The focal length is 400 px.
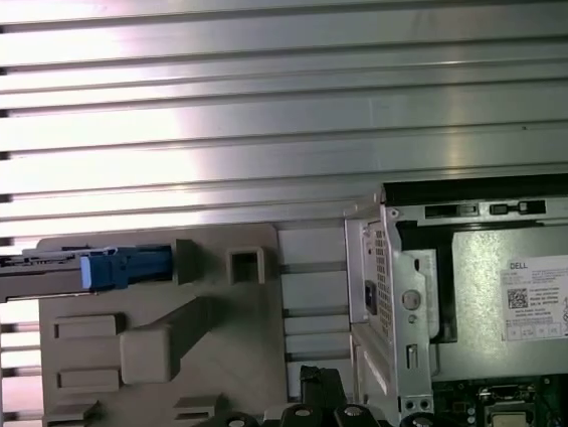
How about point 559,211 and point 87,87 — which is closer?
point 559,211

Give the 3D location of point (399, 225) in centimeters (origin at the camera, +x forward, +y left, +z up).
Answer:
(19.3, -5.7, -0.6)

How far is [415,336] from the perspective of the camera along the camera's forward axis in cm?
18.4

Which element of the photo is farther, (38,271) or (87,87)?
(87,87)

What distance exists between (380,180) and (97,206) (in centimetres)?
26.2

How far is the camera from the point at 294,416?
10.4 centimetres

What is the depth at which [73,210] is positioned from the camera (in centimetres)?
37.1

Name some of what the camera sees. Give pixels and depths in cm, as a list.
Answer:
- thin silver strip (30, 275): 21.0 cm
- blue plastic carrier bracket (127, 269): 24.2 cm

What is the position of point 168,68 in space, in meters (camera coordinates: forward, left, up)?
(0.376, 0.107, 0.134)

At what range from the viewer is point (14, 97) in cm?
38.1

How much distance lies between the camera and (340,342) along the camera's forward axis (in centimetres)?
35.3

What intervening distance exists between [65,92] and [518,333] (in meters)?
0.411

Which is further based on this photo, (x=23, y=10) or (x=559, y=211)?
(x=23, y=10)

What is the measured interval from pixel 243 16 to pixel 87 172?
0.205 metres

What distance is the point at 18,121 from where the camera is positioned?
37.8 centimetres

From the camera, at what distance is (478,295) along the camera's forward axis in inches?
7.80

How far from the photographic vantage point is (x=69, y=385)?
13.53 inches

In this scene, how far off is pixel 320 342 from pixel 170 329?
17.1 centimetres
